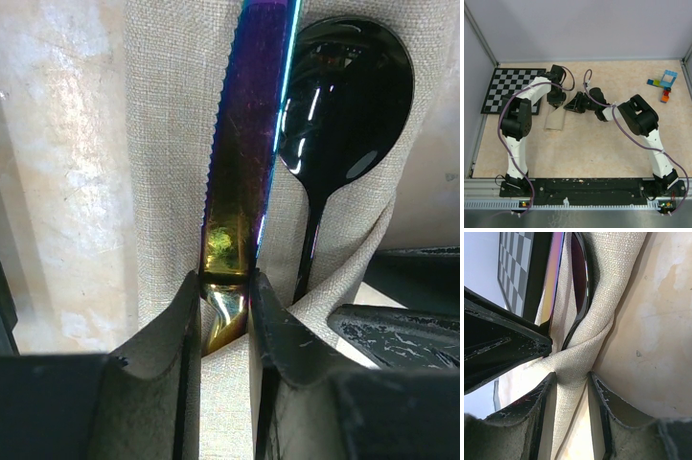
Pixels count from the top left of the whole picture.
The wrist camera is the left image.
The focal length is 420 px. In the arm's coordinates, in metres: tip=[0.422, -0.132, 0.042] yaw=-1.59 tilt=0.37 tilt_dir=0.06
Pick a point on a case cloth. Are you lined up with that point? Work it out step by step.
Case cloth: pixel (167, 144)
Spot straight below the gripper: (228, 283)
Error right in the image ≈ -0.020 m
Error up in the image ≈ 0.048 m
Image right, in the arm's axes = (cos(yaw), sin(yaw)) = (cos(-1.59), sin(-1.59)) = (-0.019, -1.000)
Image up, in the arm's axes = (-sin(yaw), cos(yaw)) = (1.000, -0.019)
Move = error right × image right + error up × image up = -0.020 × (-0.019, -1.000) + 0.048 × (1.000, -0.019) = (0.048, 0.019) m
New position = tip + move = (0.422, -0.132) + (0.048, 0.019) = (0.470, -0.113) m
Length of the move = √(0.048² + 0.019²) = 0.052 m
Lined up (within 0.02 m)? 0.052 ≥ 0.02, so no
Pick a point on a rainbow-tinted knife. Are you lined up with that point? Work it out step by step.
Rainbow-tinted knife: pixel (251, 144)
Spot straight below the gripper: (228, 283)
Error right in the image ≈ 0.007 m
Error up in the image ≈ 0.052 m
Image right, in the arm's axes = (cos(yaw), sin(yaw)) = (cos(-1.59), sin(-1.59)) = (-0.019, -1.000)
Image up, in the arm's axes = (-sin(yaw), cos(yaw)) = (1.000, -0.019)
Move = error right × image right + error up × image up = 0.007 × (-0.019, -1.000) + 0.052 × (1.000, -0.019) = (0.052, -0.008) m
New position = tip + move = (0.422, -0.132) + (0.052, -0.008) = (0.474, -0.140) m
Length of the move = √(0.052² + (-0.008)²) = 0.053 m
Lined up (within 0.02 m)? 0.053 ≥ 0.02, so no
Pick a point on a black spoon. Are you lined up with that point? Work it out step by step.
Black spoon: pixel (340, 96)
Spot straight below the gripper: (228, 283)
Error right in the image ≈ 0.033 m
Error up in the image ≈ 0.065 m
Image right, in the arm's axes = (cos(yaw), sin(yaw)) = (cos(-1.59), sin(-1.59)) = (-0.019, -1.000)
Image up, in the arm's axes = (-sin(yaw), cos(yaw)) = (1.000, -0.019)
Move = error right × image right + error up × image up = 0.033 × (-0.019, -1.000) + 0.065 × (1.000, -0.019) = (0.064, -0.034) m
New position = tip + move = (0.422, -0.132) + (0.064, -0.034) = (0.486, -0.166) m
Length of the move = √(0.064² + (-0.034)²) = 0.072 m
Lined up (within 0.02 m)? 0.072 ≥ 0.02, so no
